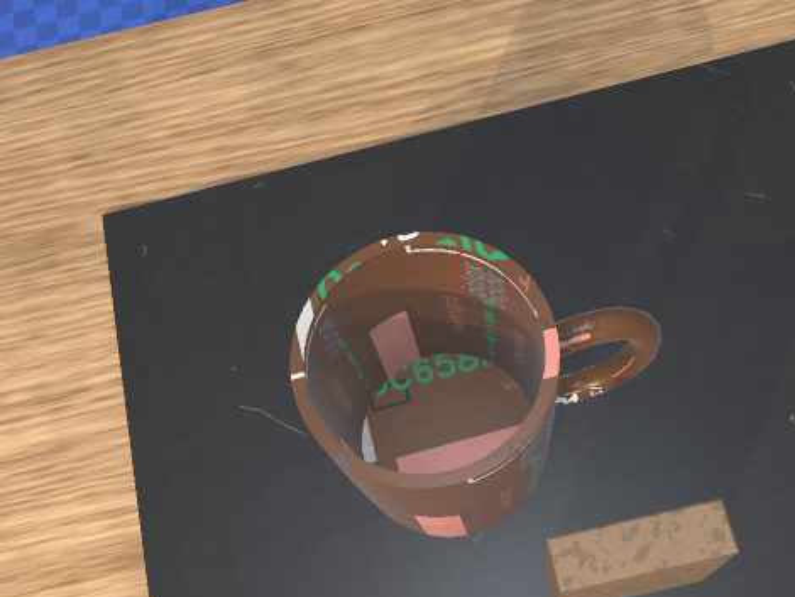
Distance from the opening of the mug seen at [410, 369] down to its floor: 9.3 centimeters
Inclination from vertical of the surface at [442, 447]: 90°
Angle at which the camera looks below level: 66°
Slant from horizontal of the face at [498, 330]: 88°
